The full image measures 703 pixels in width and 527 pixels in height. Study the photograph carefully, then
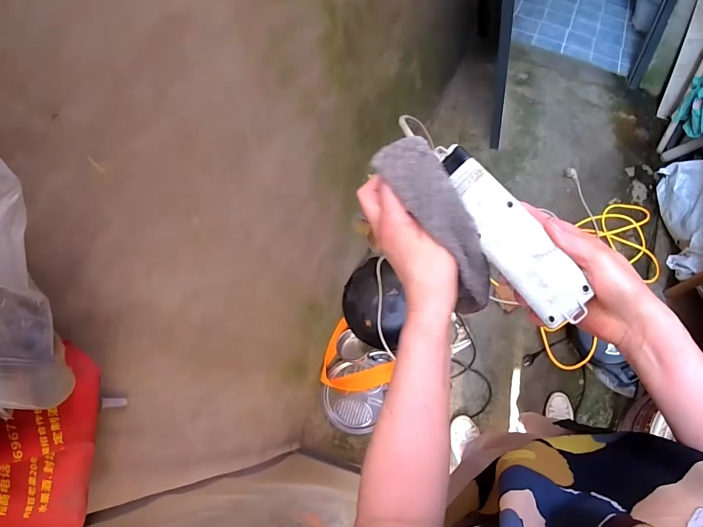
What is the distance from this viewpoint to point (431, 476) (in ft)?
1.082

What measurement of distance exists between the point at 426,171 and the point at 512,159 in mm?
1252

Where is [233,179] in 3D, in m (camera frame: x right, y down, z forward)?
(-0.212, -0.152, 0.706)

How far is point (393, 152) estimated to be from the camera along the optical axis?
35.9 centimetres

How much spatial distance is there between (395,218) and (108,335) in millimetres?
460

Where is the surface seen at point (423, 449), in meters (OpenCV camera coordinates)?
(0.060, 0.163, 0.334)

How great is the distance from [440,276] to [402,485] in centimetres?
18.8

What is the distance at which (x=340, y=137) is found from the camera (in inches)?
39.59

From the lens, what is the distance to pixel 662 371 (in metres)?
0.257

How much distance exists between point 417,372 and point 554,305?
0.131 metres

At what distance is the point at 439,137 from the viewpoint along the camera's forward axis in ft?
4.904

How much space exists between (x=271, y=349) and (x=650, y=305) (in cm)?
86.4

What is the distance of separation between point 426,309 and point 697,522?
27.3cm

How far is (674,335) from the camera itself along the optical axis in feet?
0.819

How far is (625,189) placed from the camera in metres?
1.359

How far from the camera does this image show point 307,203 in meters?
0.978

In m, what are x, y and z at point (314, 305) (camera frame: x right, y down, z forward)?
(-0.105, 0.115, 1.171)

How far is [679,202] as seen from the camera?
109.8cm
